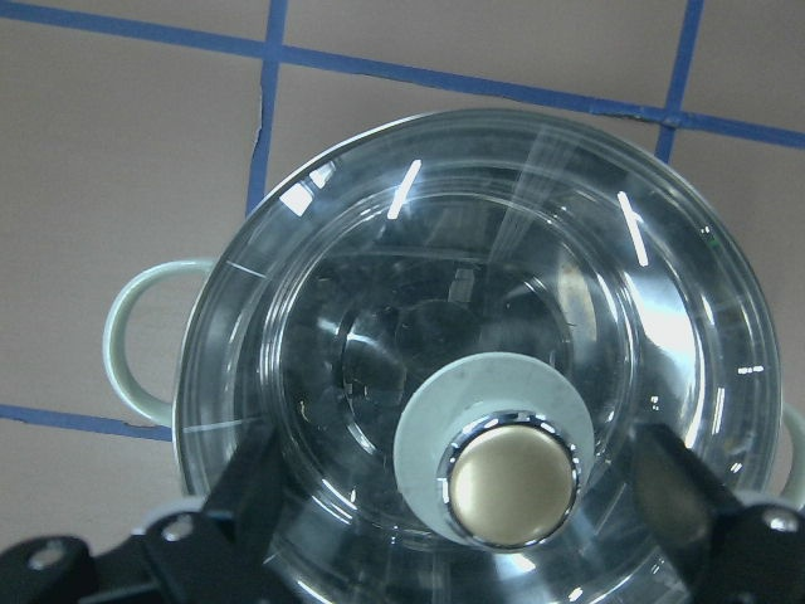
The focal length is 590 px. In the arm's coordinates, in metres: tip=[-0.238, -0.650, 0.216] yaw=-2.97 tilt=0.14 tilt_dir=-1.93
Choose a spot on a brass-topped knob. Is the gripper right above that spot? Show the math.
Brass-topped knob: at (510, 472)
Spot straight below the gripper: (446, 418)
Gap right in the image: about 0.018 m
Gap up in the image: about -0.013 m
Image right, in the arm's axes = (cos(yaw), sin(yaw)) = (cos(-2.97), sin(-2.97)) = (-0.985, -0.171)
Image up, in the arm's axes = (-sin(yaw), cos(yaw)) = (0.171, -0.985)
Move = gap right * image right + gap up * image up = 0.018 * (-0.985, -0.171) + (-0.013) * (0.171, -0.985) = (-0.020, 0.010) m
New position = tip + move = (-0.238, -0.650) + (-0.020, 0.010) = (-0.258, -0.640) m
Length of the move = sqrt((-0.020)^2 + 0.010^2) = 0.022 m
Lined up (within 0.02 m)? 0.022 >= 0.02, so no
